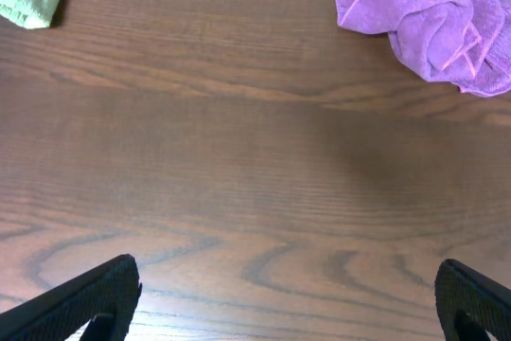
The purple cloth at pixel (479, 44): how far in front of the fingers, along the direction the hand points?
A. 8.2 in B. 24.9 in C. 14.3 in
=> C. 14.3 in
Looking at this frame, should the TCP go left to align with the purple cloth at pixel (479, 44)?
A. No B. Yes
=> A. No
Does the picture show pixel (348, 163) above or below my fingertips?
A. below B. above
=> B. above
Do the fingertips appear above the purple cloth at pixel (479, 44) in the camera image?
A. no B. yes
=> A. no
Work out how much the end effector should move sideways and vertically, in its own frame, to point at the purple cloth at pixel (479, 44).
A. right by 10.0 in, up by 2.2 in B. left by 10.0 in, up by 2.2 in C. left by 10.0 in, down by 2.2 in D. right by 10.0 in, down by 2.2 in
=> A. right by 10.0 in, up by 2.2 in
